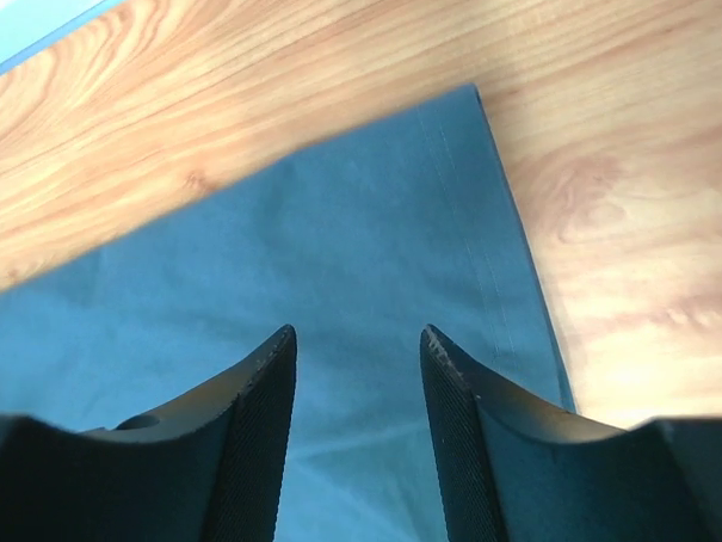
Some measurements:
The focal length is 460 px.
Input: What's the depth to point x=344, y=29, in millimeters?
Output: 185
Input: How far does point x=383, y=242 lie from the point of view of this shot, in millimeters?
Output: 199
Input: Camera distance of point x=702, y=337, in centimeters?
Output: 17.4
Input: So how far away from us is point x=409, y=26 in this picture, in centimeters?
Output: 17.7
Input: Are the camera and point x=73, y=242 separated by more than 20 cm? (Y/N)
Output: Y
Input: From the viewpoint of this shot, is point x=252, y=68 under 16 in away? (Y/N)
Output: Y
